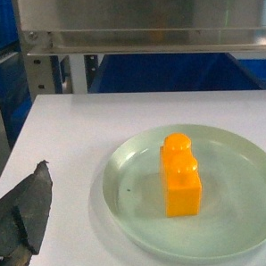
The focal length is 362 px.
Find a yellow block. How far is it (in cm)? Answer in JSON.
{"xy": [179, 176], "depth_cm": 31.9}
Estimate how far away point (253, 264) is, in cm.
29.9
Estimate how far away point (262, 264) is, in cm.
29.9
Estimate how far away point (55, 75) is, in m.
0.66
